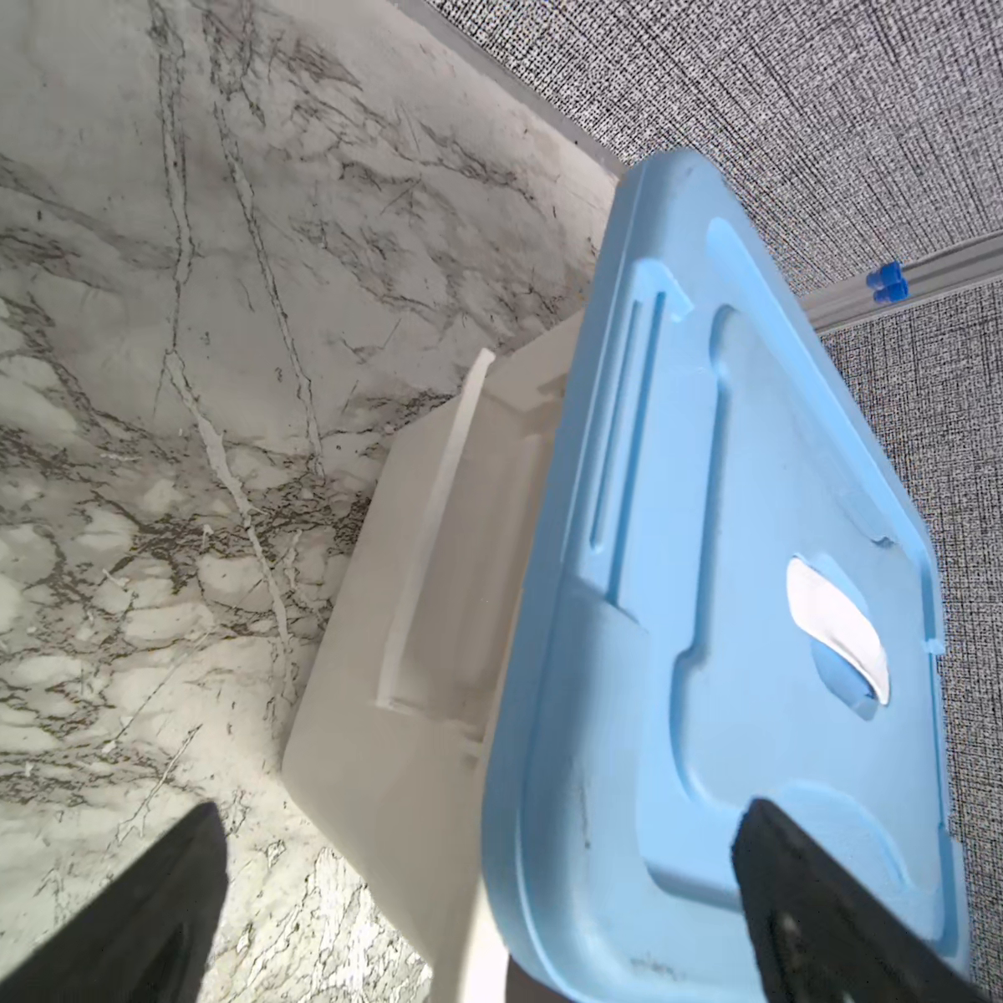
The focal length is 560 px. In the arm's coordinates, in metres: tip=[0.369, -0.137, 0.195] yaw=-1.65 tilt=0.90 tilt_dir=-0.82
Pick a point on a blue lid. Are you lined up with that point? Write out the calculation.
Blue lid: at (730, 628)
Where the gripper would land if lowered vertically: (181, 702)
Gap right in the picture ≈ 0.102 m
Gap up in the picture ≈ 0.030 m
Picture right, in the arm's axes = (cos(yaw), sin(yaw)) = (cos(-1.65), sin(-1.65)) = (-0.079, -0.997)
Picture up, in the arm's axes = (-sin(yaw), cos(yaw)) = (0.997, -0.079)
Move = gap right × picture right + gap up × picture up = 0.102 × (-0.079, -0.997) + 0.030 × (0.997, -0.079) = (0.022, -0.104) m
Target = tip + move = (0.369, -0.137) + (0.022, -0.104) = (0.391, -0.241) m
Length of the move = √(0.022² + (-0.104)²) = 0.106 m
Lined up (within 0.02 m)? 0.106 ≥ 0.02, so no
